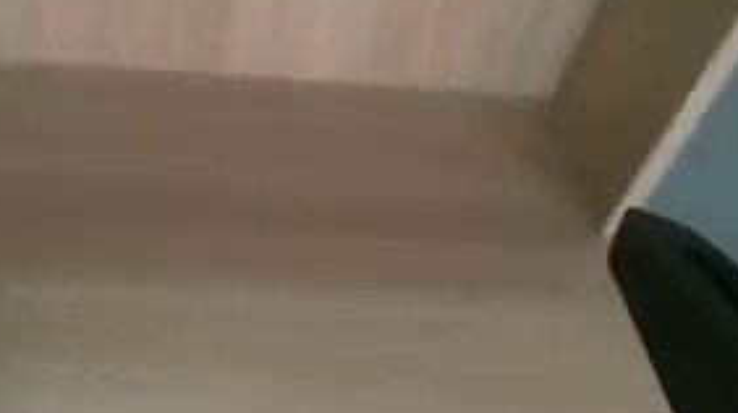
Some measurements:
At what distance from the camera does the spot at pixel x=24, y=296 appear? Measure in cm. 47.2 cm
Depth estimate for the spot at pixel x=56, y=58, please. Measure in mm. 629 mm
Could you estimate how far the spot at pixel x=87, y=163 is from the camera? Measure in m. 0.561 m
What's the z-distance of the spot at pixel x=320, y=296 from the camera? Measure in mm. 523 mm
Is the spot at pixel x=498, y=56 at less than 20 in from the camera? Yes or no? no
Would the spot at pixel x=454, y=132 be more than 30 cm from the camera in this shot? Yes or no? yes
